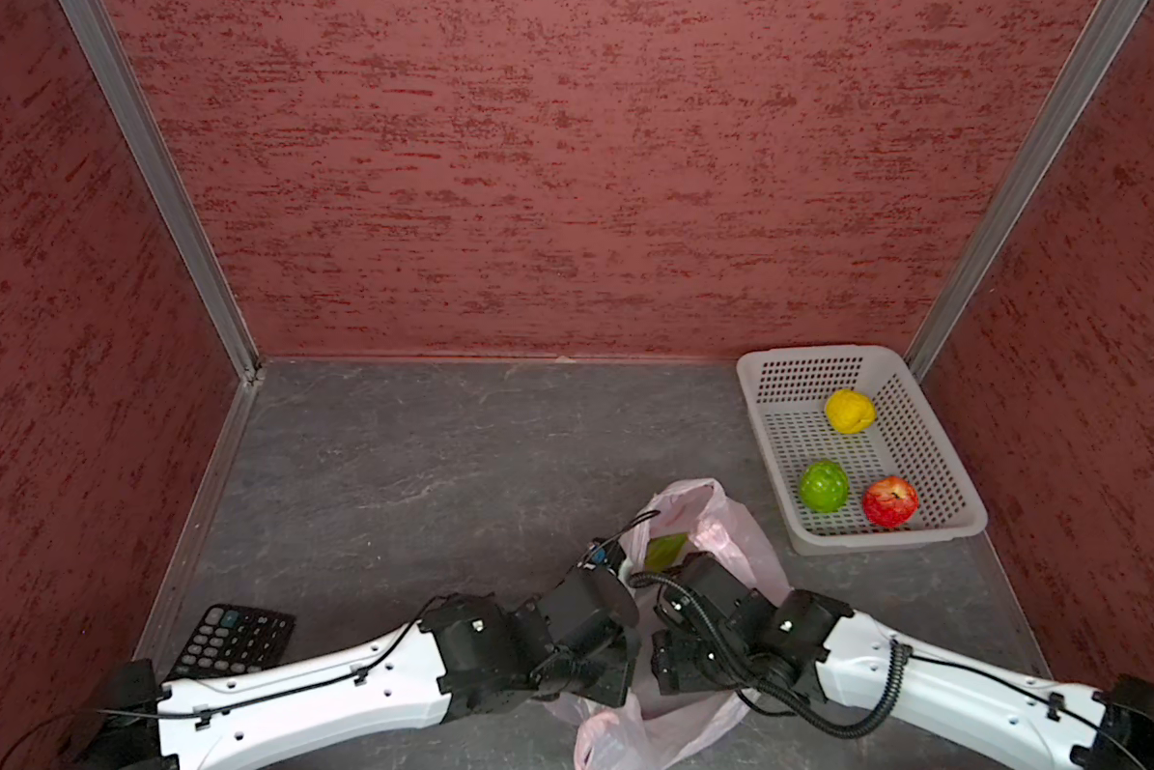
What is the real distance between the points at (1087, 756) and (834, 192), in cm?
80.9
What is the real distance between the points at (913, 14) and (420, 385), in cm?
86.8
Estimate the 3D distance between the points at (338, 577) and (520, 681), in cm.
51.8
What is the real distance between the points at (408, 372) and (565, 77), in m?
0.56
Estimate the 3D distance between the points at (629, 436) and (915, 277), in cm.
53.7
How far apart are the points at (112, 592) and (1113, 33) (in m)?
1.42
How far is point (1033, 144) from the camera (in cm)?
94.6
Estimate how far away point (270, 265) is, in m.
1.12
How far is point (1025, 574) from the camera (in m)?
1.00
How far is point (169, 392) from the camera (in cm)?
103.3
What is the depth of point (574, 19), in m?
0.83
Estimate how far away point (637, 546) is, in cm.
74.9
